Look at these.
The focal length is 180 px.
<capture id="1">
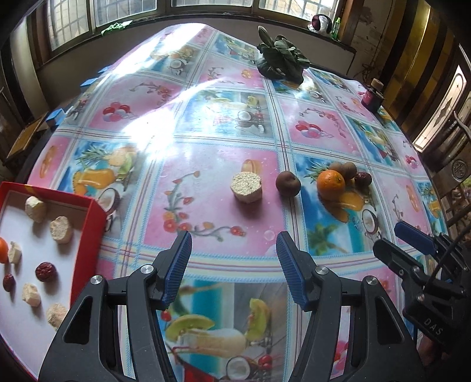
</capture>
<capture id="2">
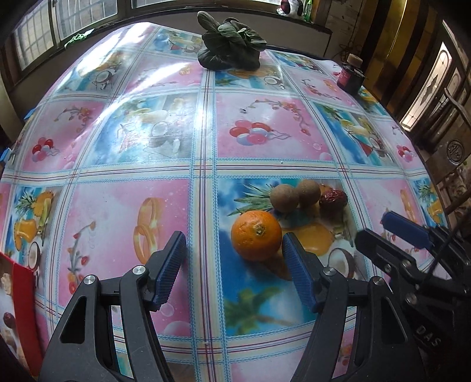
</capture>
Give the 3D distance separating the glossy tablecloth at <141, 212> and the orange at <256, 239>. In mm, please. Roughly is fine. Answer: 91 mm
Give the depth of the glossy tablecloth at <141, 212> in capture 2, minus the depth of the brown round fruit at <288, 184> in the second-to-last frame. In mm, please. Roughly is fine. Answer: -33 mm
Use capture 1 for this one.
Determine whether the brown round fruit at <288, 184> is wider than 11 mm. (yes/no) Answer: Yes
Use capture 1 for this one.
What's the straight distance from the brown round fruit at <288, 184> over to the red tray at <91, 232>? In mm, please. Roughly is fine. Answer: 181 mm
